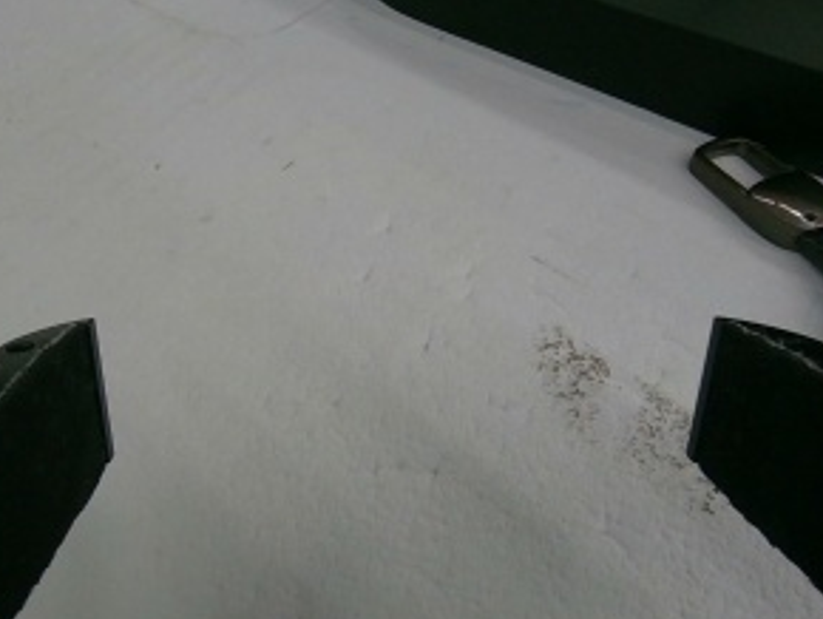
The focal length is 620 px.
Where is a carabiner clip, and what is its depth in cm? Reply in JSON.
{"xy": [784, 205], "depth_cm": 16.7}
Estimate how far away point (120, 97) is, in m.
0.23
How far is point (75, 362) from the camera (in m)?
0.09
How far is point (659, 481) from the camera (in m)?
0.14
